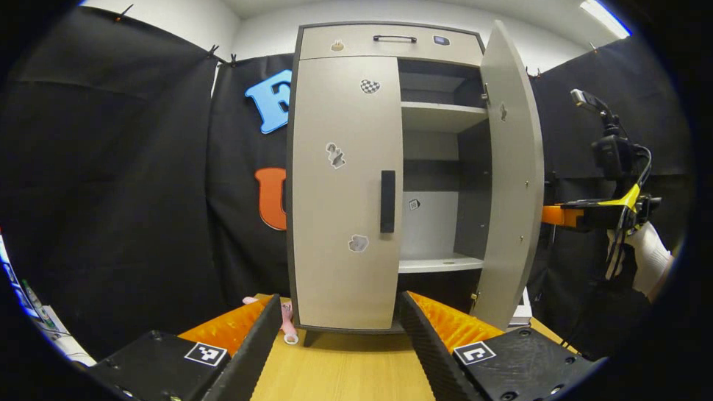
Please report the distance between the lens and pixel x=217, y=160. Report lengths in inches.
Approximately 36.6 in.
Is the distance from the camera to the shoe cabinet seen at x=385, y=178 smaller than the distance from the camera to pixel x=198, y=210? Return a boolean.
true
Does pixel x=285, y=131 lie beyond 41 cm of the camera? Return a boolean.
true
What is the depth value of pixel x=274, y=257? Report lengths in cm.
98.6 cm from the camera.
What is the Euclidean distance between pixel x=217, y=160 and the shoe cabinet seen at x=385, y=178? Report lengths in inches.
That's roughly 33.0 in.
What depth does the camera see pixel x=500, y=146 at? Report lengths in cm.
Depth: 43.8 cm.
